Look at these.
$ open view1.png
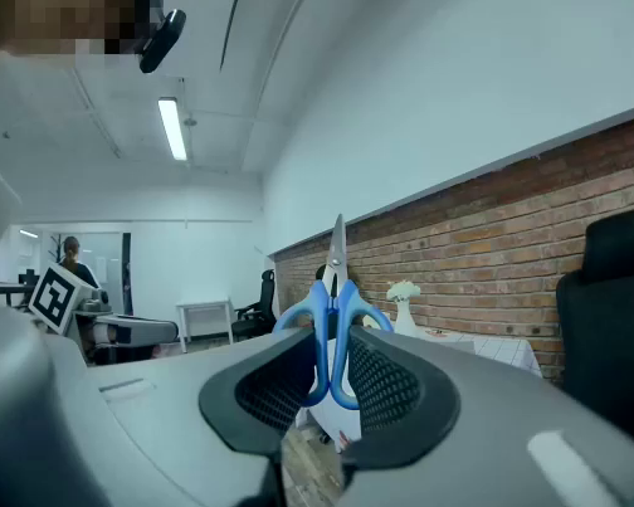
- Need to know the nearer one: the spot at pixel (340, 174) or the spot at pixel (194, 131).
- Pretty sure it's the spot at pixel (340, 174).
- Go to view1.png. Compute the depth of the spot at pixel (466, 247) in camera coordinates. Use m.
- It's roughly 0.69 metres from the lens.
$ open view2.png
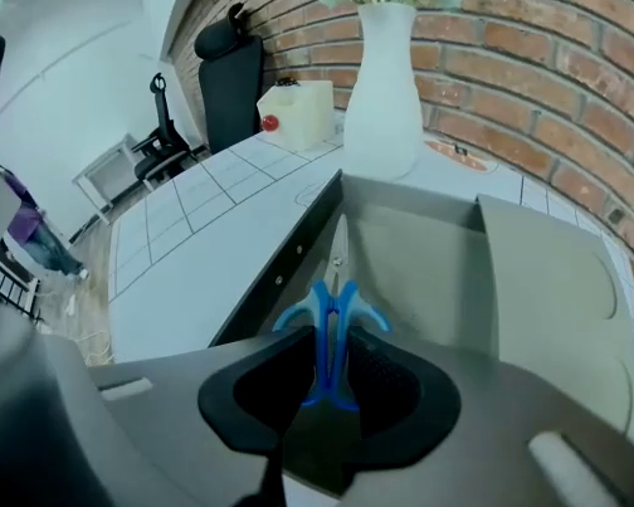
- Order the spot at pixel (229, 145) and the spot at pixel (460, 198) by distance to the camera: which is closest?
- The spot at pixel (460, 198), by the look of it.
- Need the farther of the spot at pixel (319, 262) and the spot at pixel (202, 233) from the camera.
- It's the spot at pixel (202, 233).
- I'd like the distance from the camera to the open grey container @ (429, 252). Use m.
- 0.16 metres from the camera.
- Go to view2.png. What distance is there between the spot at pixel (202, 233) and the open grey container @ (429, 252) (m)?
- Around 0.26 metres.
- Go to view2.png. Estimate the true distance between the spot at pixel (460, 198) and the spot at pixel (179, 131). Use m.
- I'd say 3.24 metres.
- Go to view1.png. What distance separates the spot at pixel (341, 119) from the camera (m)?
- I'd estimate 1.18 metres.
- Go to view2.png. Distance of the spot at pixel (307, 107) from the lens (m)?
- About 0.26 metres.
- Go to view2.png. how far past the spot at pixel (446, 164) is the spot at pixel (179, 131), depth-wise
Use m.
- Something like 1.78 metres.
